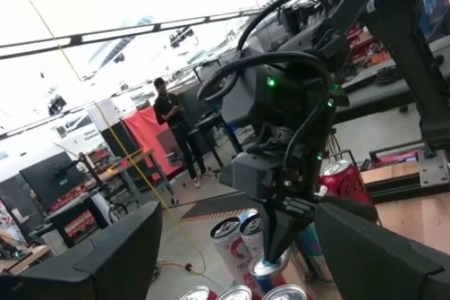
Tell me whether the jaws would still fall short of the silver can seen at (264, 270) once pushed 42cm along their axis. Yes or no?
no
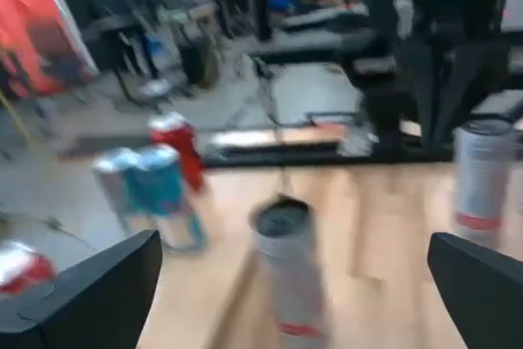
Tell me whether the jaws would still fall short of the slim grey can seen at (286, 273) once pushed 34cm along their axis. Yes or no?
no
